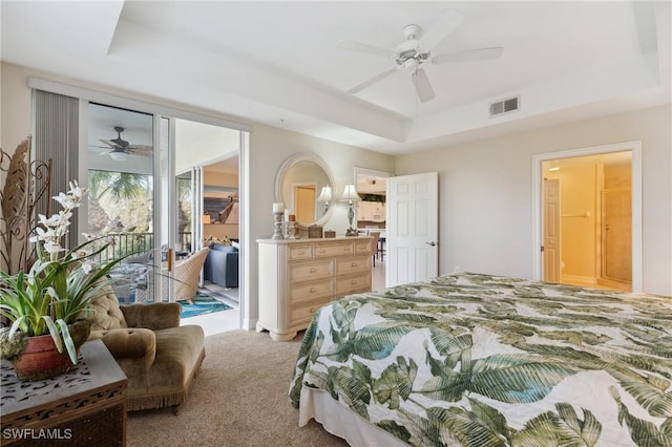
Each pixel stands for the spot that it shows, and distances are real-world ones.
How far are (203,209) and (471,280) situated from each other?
492cm

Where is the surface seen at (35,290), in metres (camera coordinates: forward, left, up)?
(1.15, 1.11, -0.25)

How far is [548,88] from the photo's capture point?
3314mm

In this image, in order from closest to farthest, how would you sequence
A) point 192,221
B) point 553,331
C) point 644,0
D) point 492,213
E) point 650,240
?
1. point 553,331
2. point 644,0
3. point 650,240
4. point 492,213
5. point 192,221

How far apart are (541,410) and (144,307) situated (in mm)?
2630

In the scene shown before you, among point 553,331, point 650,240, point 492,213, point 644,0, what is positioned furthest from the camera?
point 492,213

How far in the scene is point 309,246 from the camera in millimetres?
3539

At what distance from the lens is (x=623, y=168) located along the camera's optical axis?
233 inches

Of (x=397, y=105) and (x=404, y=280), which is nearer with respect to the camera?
(x=397, y=105)

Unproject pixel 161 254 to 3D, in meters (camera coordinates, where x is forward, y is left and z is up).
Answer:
(3.09, 1.73, -0.31)

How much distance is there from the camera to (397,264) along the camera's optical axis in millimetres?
5223

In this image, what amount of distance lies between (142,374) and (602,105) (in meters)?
4.61

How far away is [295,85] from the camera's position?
10.9 ft

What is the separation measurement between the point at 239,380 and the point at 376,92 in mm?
3220

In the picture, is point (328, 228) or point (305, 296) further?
point (328, 228)

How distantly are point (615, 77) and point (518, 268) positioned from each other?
90.2 inches

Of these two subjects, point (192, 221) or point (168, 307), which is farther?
point (192, 221)

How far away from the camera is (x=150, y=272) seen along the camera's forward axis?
9.94 ft

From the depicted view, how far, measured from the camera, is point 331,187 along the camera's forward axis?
4.52 meters

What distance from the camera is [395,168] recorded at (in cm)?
558

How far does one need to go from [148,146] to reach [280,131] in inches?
60.1

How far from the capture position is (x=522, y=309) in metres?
1.78

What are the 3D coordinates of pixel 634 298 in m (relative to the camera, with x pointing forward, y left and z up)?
(2.04, -1.96, -0.49)
